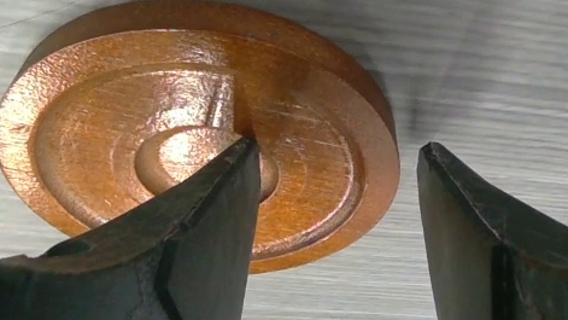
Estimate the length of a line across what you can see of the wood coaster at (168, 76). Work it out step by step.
True span ≈ 10.3 cm
Edges: (8, 90), (398, 170)
Apparent span = √((398 − 8)² + (170 − 90)²) = 398 px
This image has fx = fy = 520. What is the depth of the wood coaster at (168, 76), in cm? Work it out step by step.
Depth = focal length × true span / apparent span = 520 × 10.3 / 398 = 13.5 cm
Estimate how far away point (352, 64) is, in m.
0.131
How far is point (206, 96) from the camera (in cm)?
12.9
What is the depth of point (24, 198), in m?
0.149
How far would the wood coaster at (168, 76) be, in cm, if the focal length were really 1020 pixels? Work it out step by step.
Depth = focal length × true span / apparent span = 1020 × 10.3 / 398 = 26.4 cm
